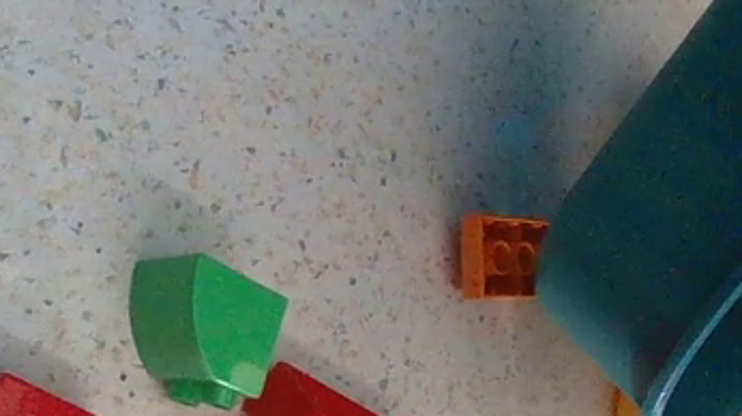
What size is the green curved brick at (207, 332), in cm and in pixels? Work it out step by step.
Actual size ≈ 4.2 cm
Edges: (128, 311), (276, 350)
Size in pixels = √((276 − 128)² + (350 − 311)²) = 153 px
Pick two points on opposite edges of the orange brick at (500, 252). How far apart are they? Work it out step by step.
Actual size ≈ 3.2 cm
Edges: (496, 299), (504, 218)
Size in pixels = √((504 − 496)² + (299 − 218)²) = 81 px
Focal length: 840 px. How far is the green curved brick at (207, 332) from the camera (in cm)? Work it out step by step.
Distance = focal length × actual size ÷ size in pixels = 840 × 4.2 ÷ 153 = 23.1 cm
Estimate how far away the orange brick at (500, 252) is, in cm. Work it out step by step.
Distance = focal length × actual size ÷ size in pixels = 840 × 3.2 ÷ 81 = 33.2 cm
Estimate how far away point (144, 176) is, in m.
0.238
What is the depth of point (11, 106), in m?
0.212
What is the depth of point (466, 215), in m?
0.340
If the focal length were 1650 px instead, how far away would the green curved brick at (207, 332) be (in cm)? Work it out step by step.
Distance = focal length × actual size ÷ size in pixels = 1650 × 4.2 ÷ 153 = 45.3 cm
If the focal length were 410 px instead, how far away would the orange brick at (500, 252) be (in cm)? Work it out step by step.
Distance = focal length × actual size ÷ size in pixels = 410 × 3.2 ÷ 81 = 16.2 cm
